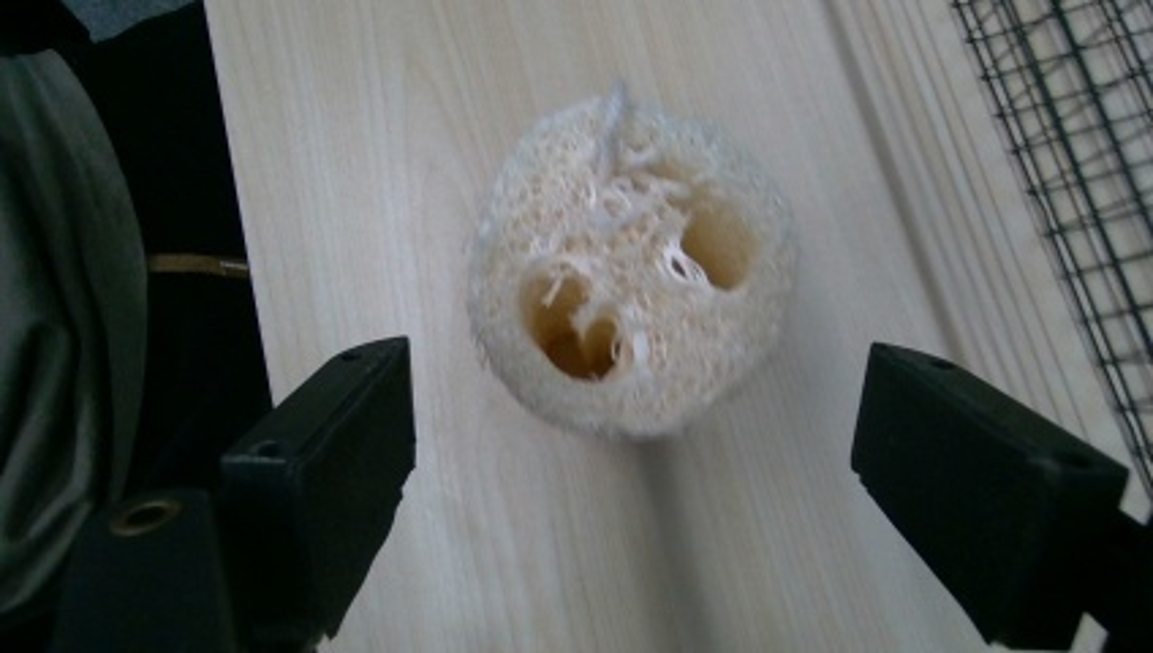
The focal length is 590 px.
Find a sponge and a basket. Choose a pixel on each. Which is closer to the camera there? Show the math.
Sponge: at (632, 308), depth ≈ 10.6 cm
Basket: at (1075, 164), depth ≈ 17.8 cm
Depths: 10.6 < 17.8
Answer: sponge
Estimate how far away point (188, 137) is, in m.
0.319
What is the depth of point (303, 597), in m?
0.065
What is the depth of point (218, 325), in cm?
30.6
